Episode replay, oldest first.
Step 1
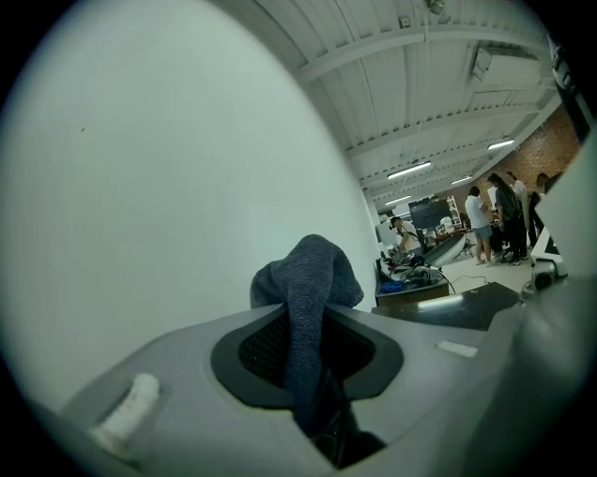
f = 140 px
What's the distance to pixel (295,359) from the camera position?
8.4 cm.

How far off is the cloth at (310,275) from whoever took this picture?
9.7 cm.

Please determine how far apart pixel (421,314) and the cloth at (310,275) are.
48.6 cm.

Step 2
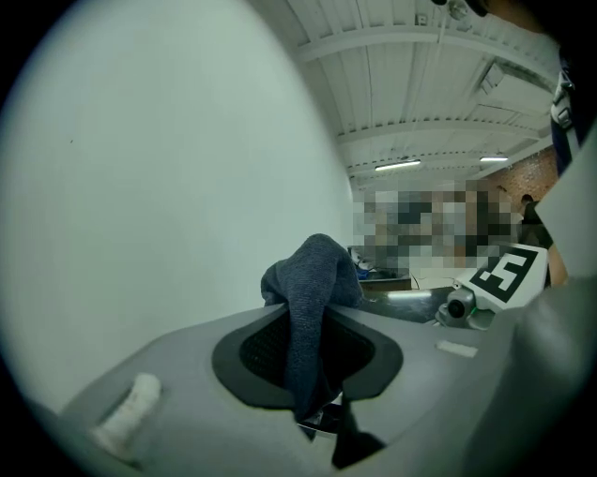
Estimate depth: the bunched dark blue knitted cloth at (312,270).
9.9 cm.

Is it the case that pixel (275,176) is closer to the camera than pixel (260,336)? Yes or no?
No.

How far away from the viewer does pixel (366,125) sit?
191.8 cm.

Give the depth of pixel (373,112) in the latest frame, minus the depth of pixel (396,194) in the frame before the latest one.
-249.1 cm.

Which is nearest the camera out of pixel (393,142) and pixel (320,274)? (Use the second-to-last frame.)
Pixel (320,274).

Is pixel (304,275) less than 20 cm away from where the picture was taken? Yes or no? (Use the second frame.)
Yes.

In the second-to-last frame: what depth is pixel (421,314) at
32.4 cm.

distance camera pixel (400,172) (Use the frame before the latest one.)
259.4 cm.

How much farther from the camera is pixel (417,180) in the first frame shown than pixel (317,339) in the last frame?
332.6 cm.

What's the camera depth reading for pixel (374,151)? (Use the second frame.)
269.4 cm.

